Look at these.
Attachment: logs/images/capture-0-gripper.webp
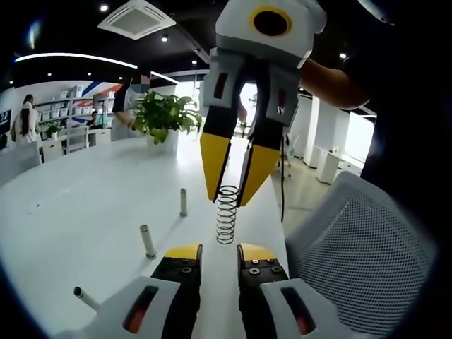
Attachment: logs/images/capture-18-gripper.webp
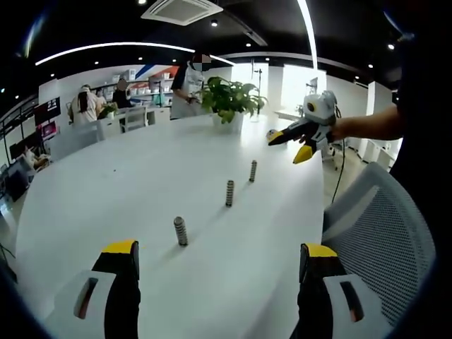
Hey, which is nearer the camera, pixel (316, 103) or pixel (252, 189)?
pixel (316, 103)
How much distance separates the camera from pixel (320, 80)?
132.0 inches
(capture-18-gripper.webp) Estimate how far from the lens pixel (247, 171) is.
17.1 inches
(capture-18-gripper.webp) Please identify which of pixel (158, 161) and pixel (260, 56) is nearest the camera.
pixel (158, 161)
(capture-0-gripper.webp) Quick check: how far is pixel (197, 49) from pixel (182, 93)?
81.2 inches
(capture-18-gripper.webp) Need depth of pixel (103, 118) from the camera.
82.2 inches
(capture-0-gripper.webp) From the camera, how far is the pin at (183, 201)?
10.8 inches
